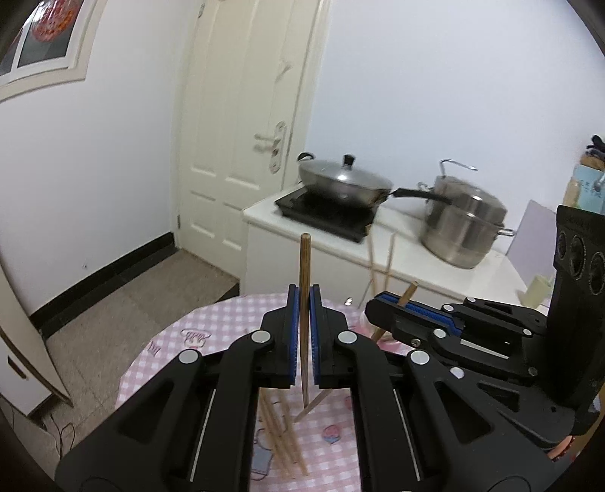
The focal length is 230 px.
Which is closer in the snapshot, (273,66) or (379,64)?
(379,64)

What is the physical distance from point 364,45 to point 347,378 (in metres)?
1.112

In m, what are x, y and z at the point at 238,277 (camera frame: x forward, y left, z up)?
(1.534, 0.449, -0.302)

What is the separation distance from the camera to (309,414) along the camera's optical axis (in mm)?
270

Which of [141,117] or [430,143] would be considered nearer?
[430,143]

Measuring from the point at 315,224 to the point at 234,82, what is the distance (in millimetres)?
963

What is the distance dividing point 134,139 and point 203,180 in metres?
0.557

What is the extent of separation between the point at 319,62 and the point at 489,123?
0.782m

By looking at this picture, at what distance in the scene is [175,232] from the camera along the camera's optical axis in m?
1.633

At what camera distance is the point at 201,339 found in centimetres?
35.2

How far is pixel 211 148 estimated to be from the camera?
4.062 feet

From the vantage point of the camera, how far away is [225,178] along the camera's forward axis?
50.23 inches

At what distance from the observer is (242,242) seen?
0.707 m

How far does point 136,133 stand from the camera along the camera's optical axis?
1069 mm

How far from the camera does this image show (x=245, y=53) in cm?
93.7

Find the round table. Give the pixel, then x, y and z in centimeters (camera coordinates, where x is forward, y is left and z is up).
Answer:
(211,321), at (39.3, 17.3, -16.6)

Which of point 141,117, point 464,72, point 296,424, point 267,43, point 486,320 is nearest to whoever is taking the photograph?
point 486,320

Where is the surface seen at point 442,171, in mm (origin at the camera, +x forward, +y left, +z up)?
(653, -454, 204)
